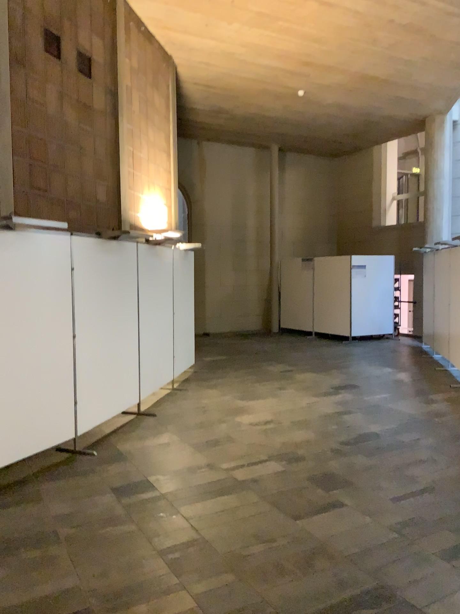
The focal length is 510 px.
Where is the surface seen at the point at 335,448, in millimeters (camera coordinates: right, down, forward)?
(922, 1284, 4414)

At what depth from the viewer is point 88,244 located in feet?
15.5

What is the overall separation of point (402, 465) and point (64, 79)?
461 centimetres

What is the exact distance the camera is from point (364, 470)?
396 centimetres

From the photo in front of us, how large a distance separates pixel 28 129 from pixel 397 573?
13.9 ft

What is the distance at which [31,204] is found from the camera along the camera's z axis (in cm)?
439

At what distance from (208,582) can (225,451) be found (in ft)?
5.90

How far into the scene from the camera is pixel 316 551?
2.87 metres

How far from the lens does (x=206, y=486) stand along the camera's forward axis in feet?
12.1

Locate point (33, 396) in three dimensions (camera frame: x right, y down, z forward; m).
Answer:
(-1.58, 0.77, 4.12)

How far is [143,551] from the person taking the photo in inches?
112

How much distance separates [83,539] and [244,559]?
3.14 ft

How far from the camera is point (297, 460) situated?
4.16 meters

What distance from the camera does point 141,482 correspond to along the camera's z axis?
3764 millimetres

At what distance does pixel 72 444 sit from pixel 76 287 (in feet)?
4.52

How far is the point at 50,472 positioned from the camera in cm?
393

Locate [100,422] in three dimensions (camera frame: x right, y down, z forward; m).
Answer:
(-1.24, 1.18, 4.93)
